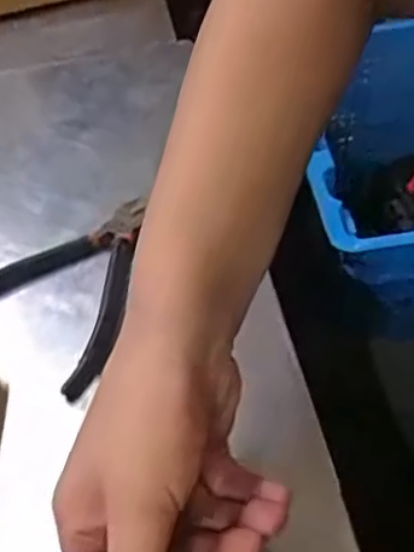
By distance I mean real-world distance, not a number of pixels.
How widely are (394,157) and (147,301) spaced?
837mm

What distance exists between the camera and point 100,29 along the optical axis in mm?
683

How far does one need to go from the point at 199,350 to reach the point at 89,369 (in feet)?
0.422

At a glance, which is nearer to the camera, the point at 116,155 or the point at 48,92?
the point at 116,155

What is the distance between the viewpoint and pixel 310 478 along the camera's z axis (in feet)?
1.256

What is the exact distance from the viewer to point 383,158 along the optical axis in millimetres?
1060

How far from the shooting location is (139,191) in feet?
1.655

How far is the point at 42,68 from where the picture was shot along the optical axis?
639 millimetres

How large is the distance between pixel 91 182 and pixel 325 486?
0.886 feet

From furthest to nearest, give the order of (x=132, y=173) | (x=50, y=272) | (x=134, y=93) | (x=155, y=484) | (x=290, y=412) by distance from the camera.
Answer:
(x=134, y=93) > (x=132, y=173) > (x=50, y=272) > (x=290, y=412) > (x=155, y=484)

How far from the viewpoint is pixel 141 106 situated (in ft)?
1.871

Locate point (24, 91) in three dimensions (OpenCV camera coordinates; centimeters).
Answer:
(-15.6, -15.9, 61.2)

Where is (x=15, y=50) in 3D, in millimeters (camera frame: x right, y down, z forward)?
(-175, -208, 653)

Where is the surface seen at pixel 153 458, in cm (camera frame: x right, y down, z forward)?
(-2.0, 6.9, 28.1)

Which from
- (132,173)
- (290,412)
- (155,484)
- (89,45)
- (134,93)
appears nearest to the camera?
(155,484)

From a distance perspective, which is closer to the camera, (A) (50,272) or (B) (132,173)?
(A) (50,272)

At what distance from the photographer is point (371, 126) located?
100.5cm

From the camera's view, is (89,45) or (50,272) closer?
(50,272)

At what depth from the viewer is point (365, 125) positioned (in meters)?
1.003

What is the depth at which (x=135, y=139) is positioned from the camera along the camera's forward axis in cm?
54.5

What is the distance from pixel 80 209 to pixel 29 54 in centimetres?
23.0

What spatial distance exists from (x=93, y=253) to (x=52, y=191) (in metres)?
0.074

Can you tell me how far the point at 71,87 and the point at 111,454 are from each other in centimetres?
40.4
